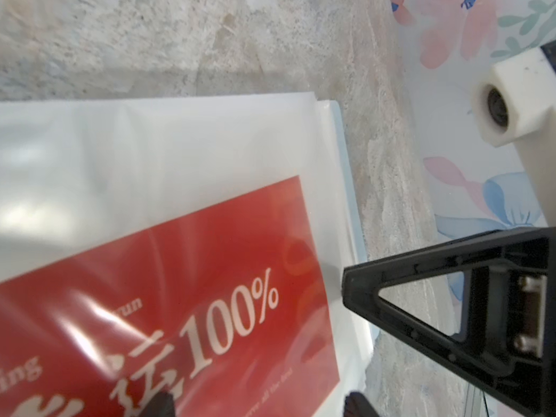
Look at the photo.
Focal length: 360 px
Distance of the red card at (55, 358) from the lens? 0.075 m
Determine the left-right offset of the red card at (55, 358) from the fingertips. Left: 0.043 m
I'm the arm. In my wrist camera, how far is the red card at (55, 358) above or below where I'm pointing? Up: 0.027 m
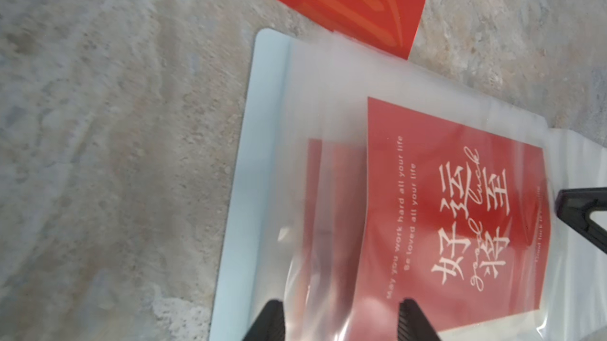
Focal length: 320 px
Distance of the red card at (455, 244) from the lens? 0.149 m
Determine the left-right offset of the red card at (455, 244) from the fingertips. Right: 0.052 m
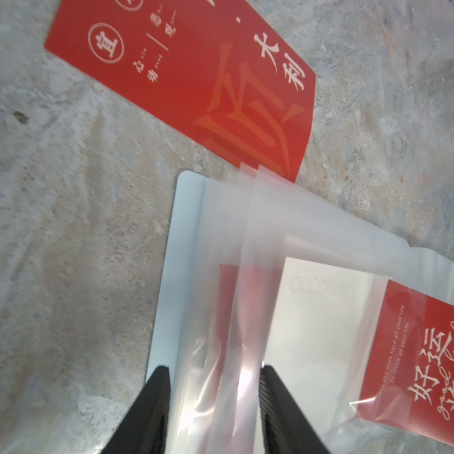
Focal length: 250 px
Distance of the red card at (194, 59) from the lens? 0.129 m
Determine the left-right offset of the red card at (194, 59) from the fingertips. Left: 0.011 m
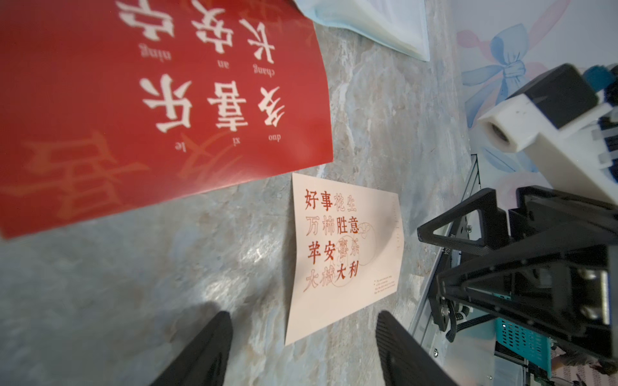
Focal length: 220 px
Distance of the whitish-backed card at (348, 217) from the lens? 0.163 m
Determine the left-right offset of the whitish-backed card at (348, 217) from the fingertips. Right: 0.033 m
